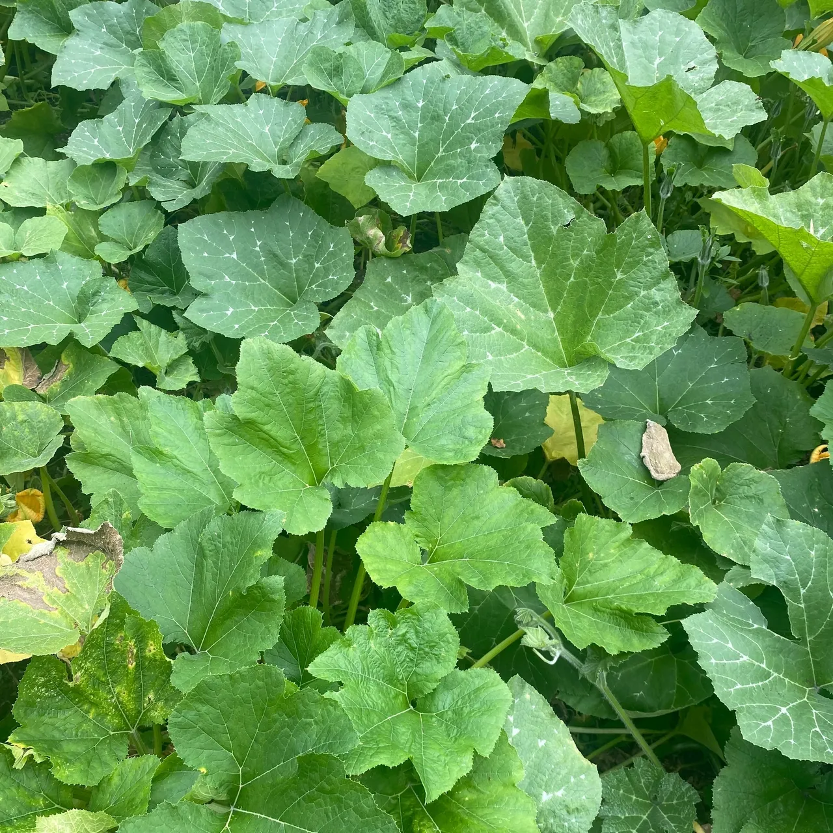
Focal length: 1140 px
Give the depth of the leaf with yellow spots at (97, 698) relative to the camera. [mm]

930

What is the longest dimension of the brown leaf fragment at (659, 452), in mm?

62

Test: the yellowing leaf at (567, 430) width greater than 37 mm? Write 1 for yes and 0 for no.

1

How wide does the leaf with yellow spots at (97, 698) measure, in mm?

138

I need the width of the brown leaf fragment at (659, 452). [mm]

30

Please determine how far apart the yellowing leaf at (567, 430) and the brown leaf fragment at (659, 452) are. [mm]

197

